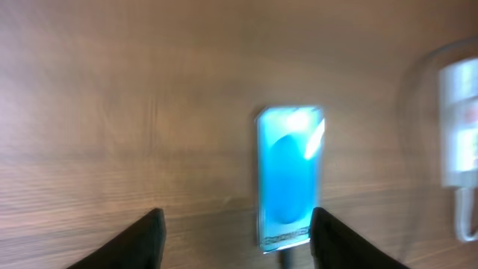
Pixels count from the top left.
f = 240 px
distance camera to the phone at (x=291, y=125) ... 25.2 cm
hand lateral shift for the phone at (x=291, y=125) ... 5.5 cm right
